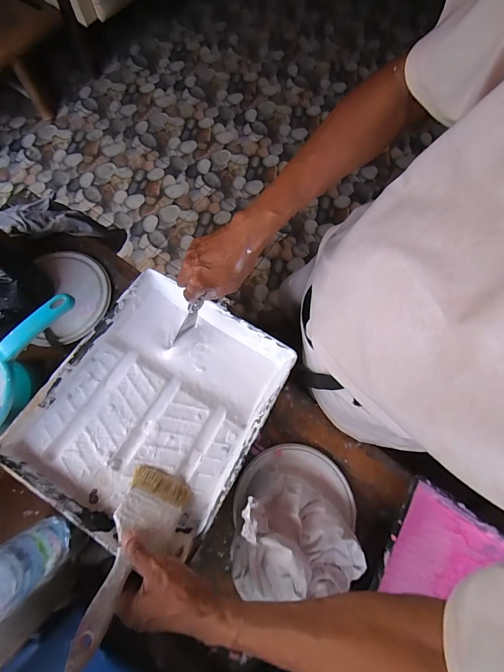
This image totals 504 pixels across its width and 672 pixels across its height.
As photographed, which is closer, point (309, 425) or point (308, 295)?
point (308, 295)

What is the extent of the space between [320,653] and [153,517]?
0.22 meters

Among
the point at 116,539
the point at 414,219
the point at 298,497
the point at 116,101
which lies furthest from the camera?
the point at 116,101

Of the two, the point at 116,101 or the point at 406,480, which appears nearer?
the point at 406,480

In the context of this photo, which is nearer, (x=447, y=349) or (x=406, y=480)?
(x=447, y=349)

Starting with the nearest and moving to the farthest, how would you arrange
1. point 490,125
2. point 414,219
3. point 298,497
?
point 490,125
point 414,219
point 298,497

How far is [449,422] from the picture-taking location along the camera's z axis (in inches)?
10.10

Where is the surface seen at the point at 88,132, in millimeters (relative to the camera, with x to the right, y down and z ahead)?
(-863, -1077, 1523)

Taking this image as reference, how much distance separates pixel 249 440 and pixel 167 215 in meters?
1.28

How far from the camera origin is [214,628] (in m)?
0.35

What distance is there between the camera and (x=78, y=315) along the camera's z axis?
22.11 inches

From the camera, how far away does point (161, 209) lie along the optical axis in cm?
145.5

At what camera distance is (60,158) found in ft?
4.76

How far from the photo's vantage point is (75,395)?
1.606ft

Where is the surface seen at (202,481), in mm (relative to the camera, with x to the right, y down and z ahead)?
(-73, 198, 475)

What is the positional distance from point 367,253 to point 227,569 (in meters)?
0.49

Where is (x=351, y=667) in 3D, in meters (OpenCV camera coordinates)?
(0.077, 0.262, 0.301)

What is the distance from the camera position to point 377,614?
0.32 metres

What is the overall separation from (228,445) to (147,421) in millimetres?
126

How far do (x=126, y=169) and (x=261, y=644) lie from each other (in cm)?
172.0

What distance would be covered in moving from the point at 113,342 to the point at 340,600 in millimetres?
435

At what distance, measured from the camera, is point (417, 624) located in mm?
300

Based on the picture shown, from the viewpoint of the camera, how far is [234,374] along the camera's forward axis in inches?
22.31
